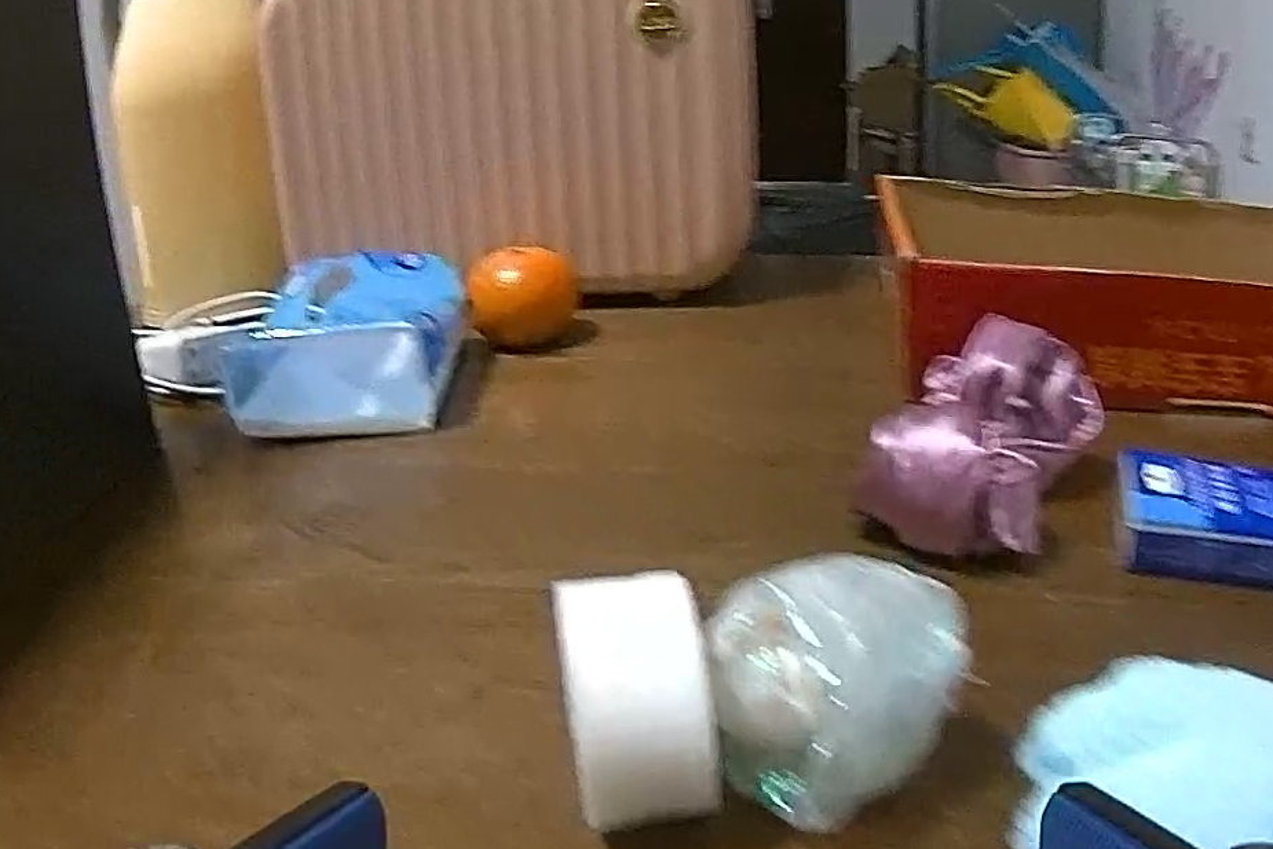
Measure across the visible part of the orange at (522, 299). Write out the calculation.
Physical size ≈ 5.8 cm
Endpoints: (522, 246), (522, 348)
Size in pixels = 348 - 246 = 102 px
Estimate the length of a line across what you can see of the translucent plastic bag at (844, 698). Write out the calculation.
Physical size ≈ 6.3 cm
Endpoints: (827, 556), (858, 813)
Size in pixels = √((858 - 827)² + (813 - 556)²) = 259 px
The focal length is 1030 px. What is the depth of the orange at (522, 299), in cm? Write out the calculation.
Depth = focal length · physical size / size in pixels = 1030 · 5.8 / 102 = 58.6 cm
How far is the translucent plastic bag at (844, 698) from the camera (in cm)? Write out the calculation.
Depth = focal length · physical size / size in pixels = 1030 · 6.3 / 259 = 25.1 cm
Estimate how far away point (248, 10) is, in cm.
58.7
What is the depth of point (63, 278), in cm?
38.6
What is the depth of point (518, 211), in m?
0.600
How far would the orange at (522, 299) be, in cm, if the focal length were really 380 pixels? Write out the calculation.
Depth = focal length · physical size / size in pixels = 380 · 5.8 / 102 = 21.6 cm
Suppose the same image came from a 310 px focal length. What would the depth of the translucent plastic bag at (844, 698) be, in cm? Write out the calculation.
Depth = focal length · physical size / size in pixels = 310 · 6.3 / 259 = 7.5 cm
